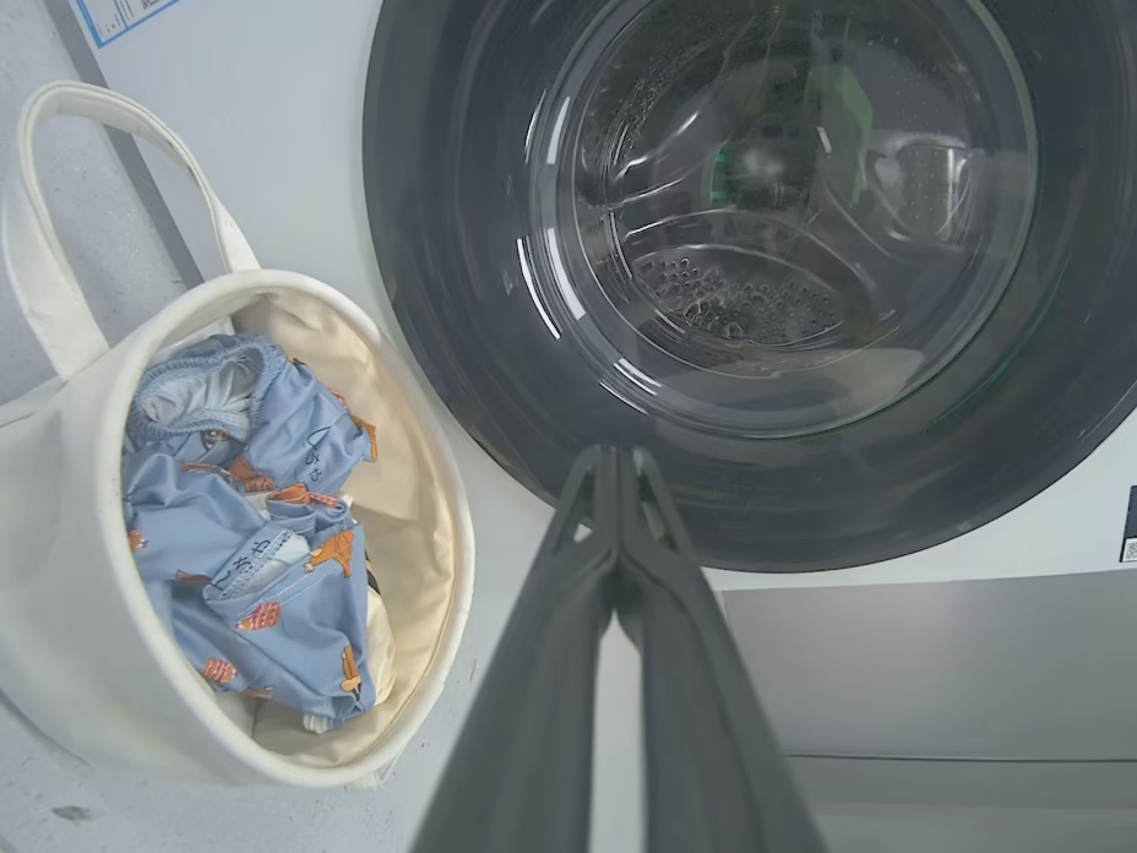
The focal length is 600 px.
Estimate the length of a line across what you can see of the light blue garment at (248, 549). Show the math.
Actual size ≈ 20.0 cm
Edge pixels: (247, 336), (249, 692)
Size in the image = sqrt((249 - 247)^2 + (692 - 336)^2) = 356 px
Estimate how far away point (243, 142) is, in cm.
41.2
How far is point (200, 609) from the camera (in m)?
0.311
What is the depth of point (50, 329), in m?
0.253
